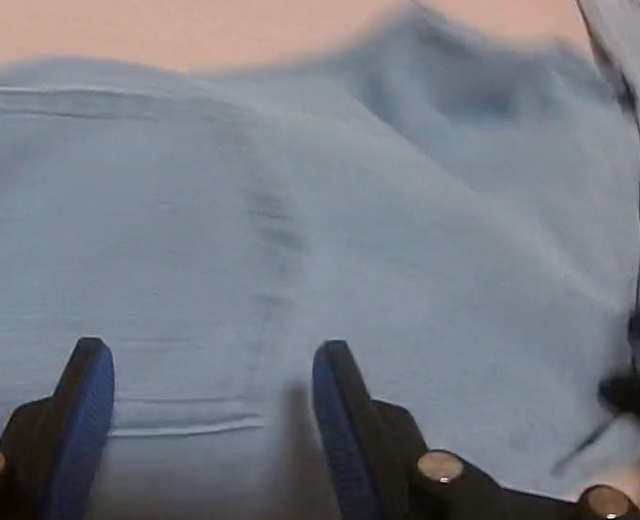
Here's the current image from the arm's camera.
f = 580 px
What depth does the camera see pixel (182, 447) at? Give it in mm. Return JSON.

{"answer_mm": 135}

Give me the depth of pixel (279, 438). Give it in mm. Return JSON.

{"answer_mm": 141}

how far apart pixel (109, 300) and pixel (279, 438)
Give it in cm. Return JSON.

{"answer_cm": 5.8}

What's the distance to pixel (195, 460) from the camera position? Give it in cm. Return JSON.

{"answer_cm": 13.4}

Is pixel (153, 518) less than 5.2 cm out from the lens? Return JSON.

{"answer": false}

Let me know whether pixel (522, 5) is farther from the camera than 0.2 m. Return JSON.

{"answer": true}

